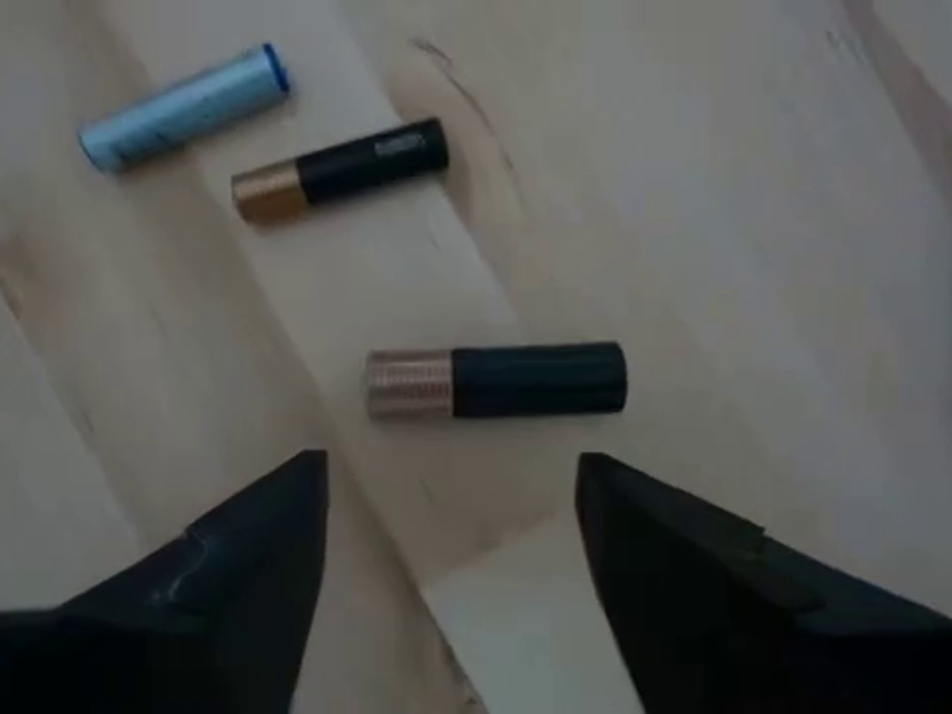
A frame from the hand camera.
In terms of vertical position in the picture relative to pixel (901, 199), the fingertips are further down.
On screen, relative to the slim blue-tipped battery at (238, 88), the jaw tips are lower.
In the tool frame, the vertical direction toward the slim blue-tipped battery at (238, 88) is up.
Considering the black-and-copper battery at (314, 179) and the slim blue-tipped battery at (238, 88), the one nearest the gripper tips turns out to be the black-and-copper battery.
